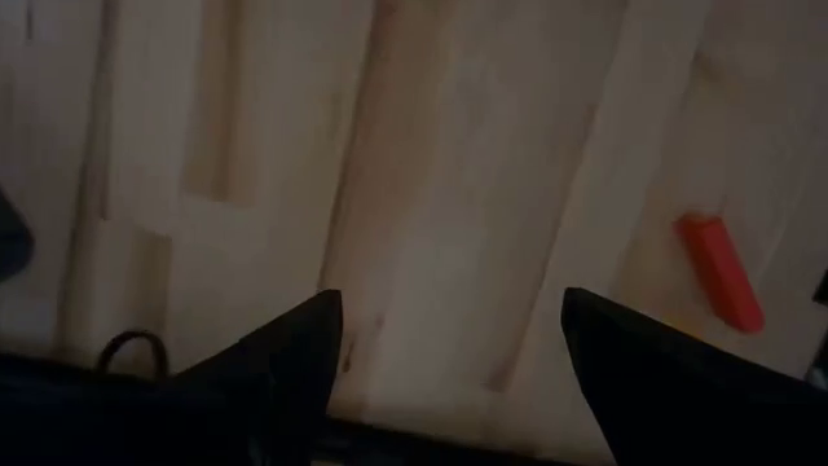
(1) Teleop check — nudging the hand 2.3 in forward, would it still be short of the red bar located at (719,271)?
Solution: Yes.
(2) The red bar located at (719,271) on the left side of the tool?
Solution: No.
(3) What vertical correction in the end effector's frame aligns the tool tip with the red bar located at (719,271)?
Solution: Down: 1.8 in.
